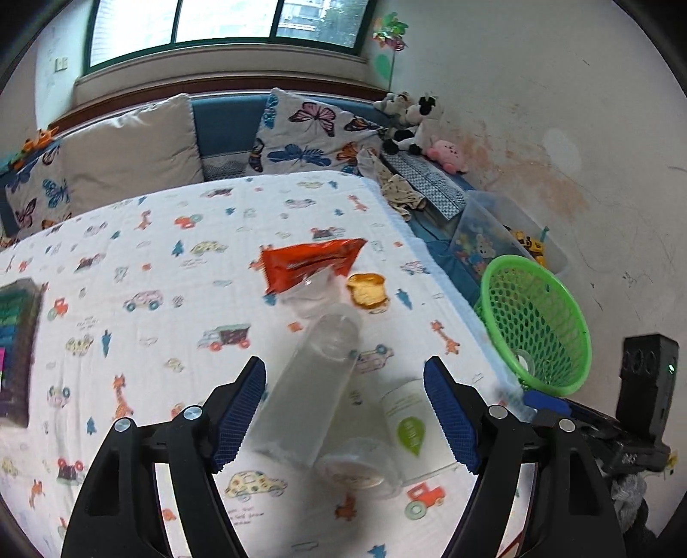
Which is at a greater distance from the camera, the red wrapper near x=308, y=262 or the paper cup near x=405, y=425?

the red wrapper

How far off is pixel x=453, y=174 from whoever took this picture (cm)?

106.8 centimeters

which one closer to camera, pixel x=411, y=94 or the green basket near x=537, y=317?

the green basket near x=537, y=317

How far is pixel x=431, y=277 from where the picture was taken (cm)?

37.9 centimeters

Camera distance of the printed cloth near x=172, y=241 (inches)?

12.3 inches

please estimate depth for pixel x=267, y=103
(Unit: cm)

87.7 centimeters

